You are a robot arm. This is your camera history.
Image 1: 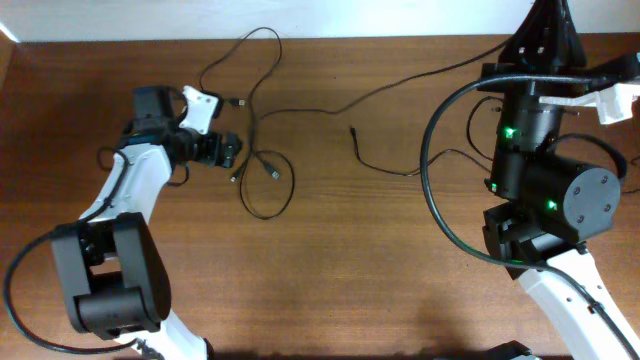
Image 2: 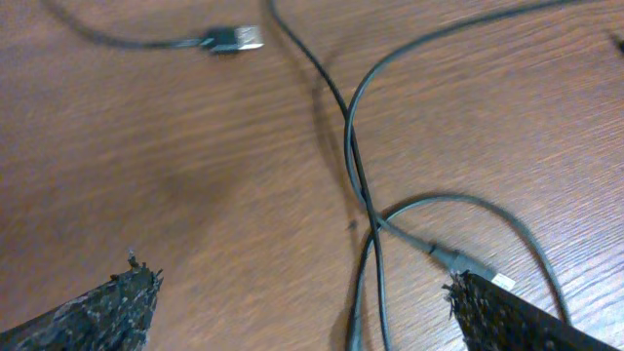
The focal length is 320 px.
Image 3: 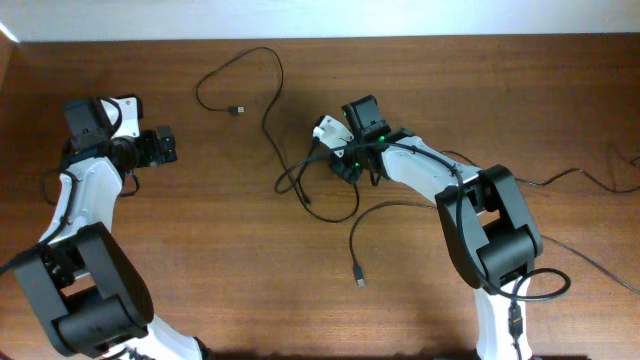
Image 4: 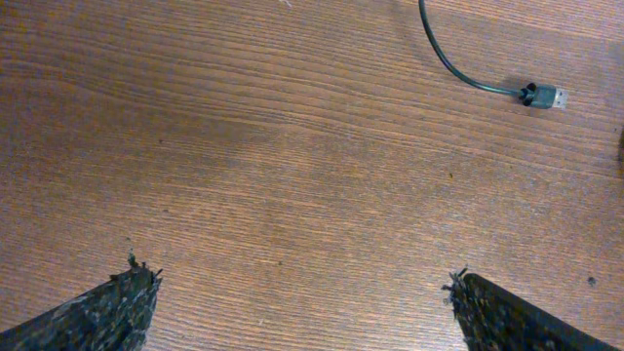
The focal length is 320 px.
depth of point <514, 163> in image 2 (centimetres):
20.1
